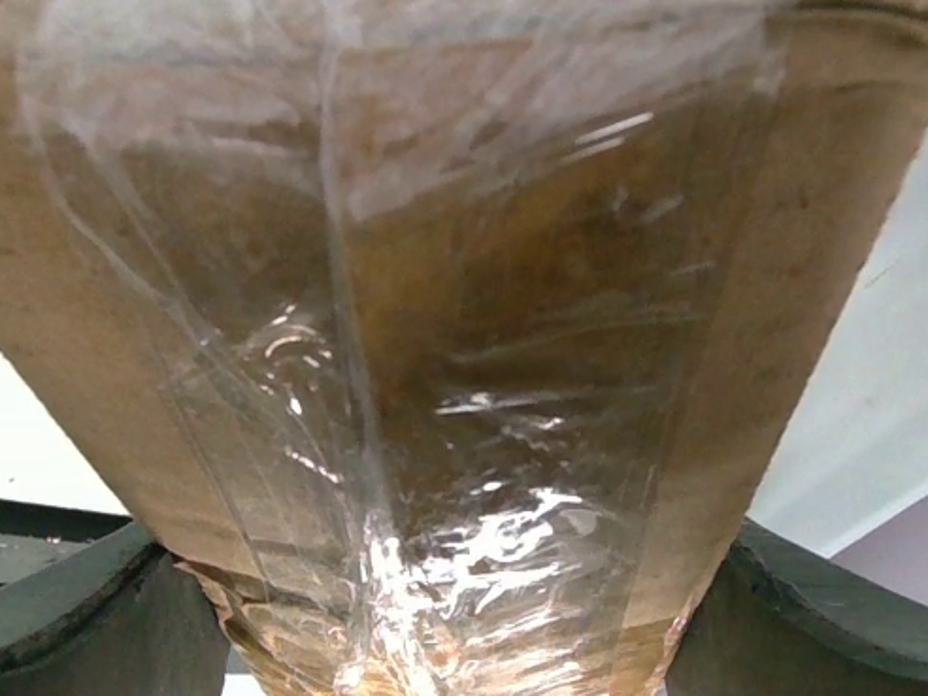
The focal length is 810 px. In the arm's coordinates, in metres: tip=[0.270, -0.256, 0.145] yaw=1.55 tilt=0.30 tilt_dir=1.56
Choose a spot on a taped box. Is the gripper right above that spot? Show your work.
Taped box: at (391, 212)
Going straight down, the gripper lands at: (447, 481)
Offset right in the picture ~ -0.015 m
Offset up in the picture ~ 0.093 m
Picture right, in the arm's axes = (cos(yaw), sin(yaw)) = (cos(1.55), sin(1.55)) = (0.021, 1.000)
Picture up, in the arm's axes = (-sin(yaw), cos(yaw)) = (-1.000, 0.021)
Move = offset right * picture right + offset up * picture up = -0.015 * (0.021, 1.000) + 0.093 * (-1.000, 0.021) = (-0.093, -0.013) m
New position = tip + move = (0.270, -0.256) + (-0.093, -0.013) = (0.177, -0.269) m
Distance to move = sqrt((-0.093)**2 + (-0.013)**2) = 0.094 m
Lined up (within 0.02 m)? 0.094 >= 0.02, so no
